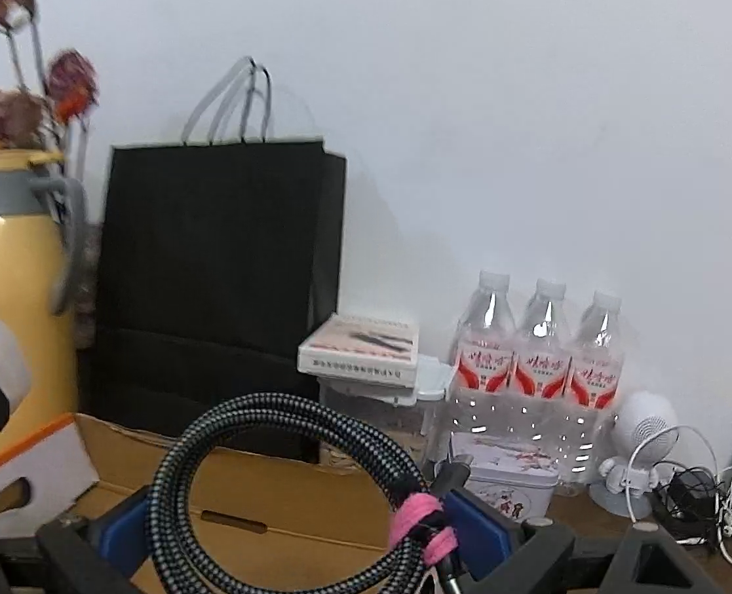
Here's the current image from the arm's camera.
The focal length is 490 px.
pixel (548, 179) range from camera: 50.3 cm.
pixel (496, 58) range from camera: 49.5 cm.
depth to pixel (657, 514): 44.4 cm.
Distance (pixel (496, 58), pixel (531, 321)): 29.7 cm.
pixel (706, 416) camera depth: 49.6 cm.
